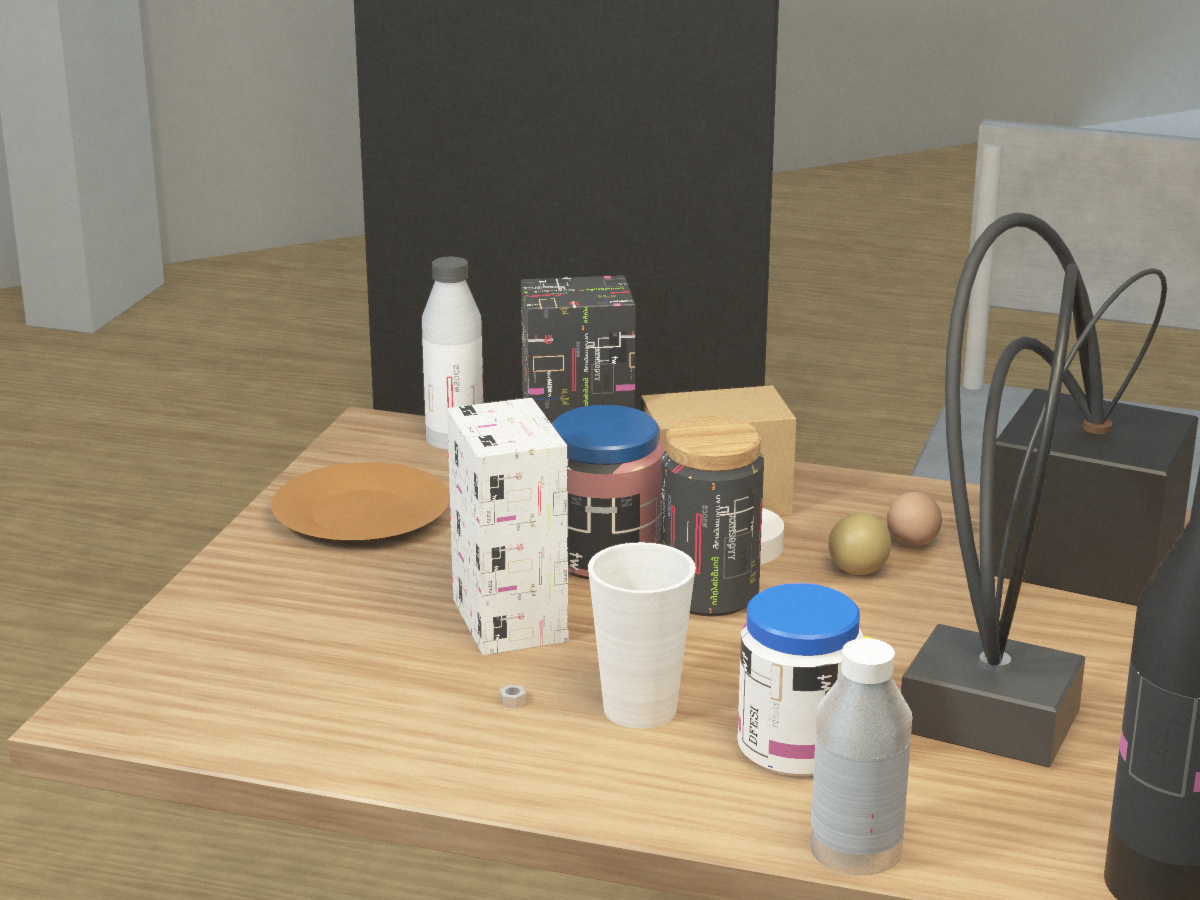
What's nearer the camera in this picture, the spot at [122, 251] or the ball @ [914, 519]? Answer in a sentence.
It's the ball @ [914, 519].
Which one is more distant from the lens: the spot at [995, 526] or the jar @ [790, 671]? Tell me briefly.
Looks like the spot at [995, 526].
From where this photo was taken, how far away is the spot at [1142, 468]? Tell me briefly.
About 4.9 feet.
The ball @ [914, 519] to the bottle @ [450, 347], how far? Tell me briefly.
Roughly 1.4 feet.
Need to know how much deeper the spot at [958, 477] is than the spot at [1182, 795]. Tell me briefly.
Looks like 0.6 feet.
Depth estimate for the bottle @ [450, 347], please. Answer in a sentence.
It's 5.8 feet away.
